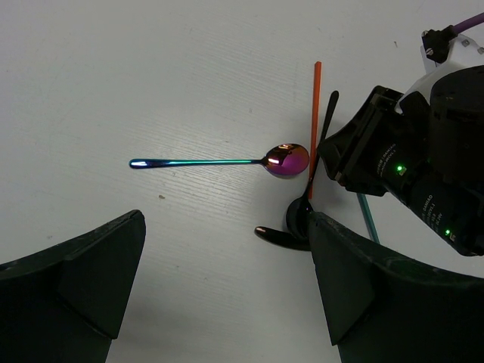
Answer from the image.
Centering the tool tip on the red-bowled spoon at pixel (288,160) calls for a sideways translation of 6.6 centimetres to the right.
